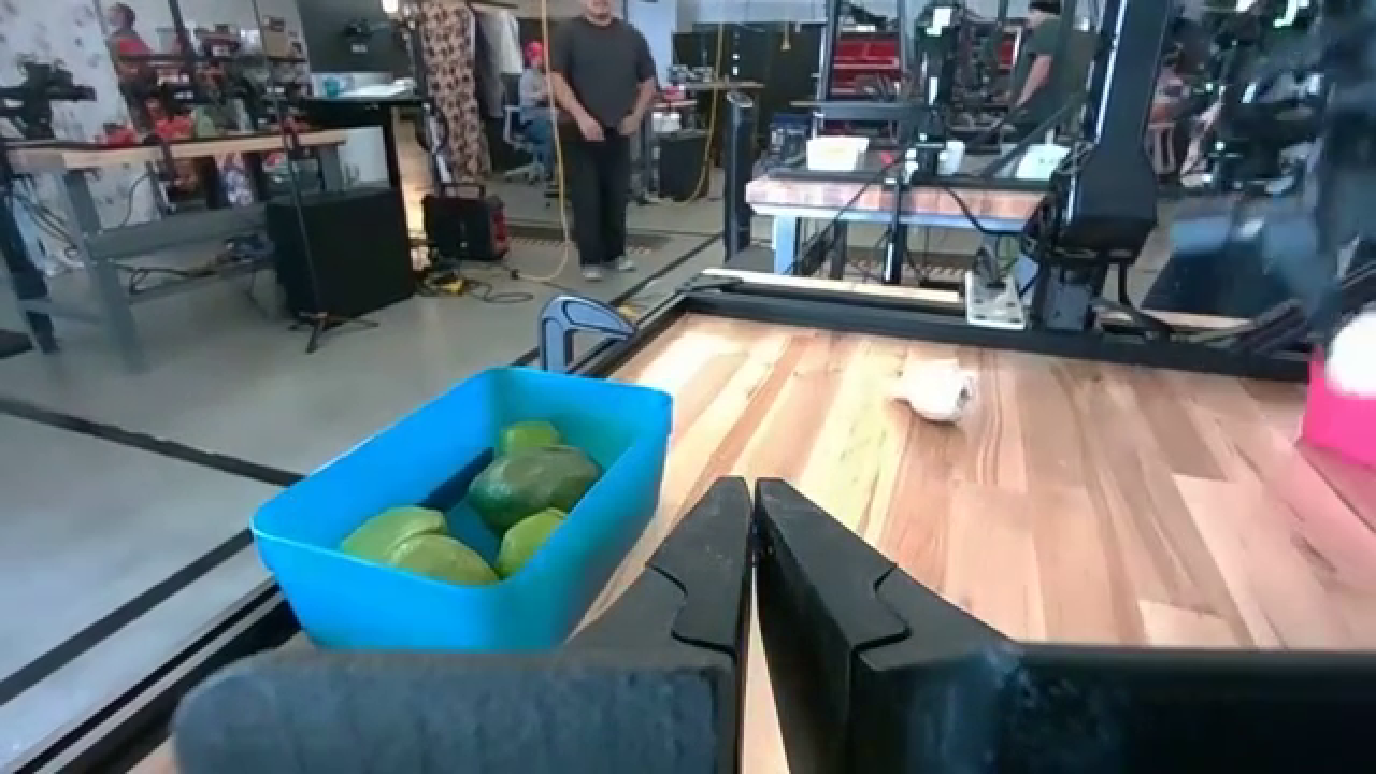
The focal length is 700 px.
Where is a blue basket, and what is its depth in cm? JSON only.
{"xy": [366, 605], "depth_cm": 26.6}
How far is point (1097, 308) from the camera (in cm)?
63.9
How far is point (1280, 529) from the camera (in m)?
0.39
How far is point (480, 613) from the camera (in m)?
0.25
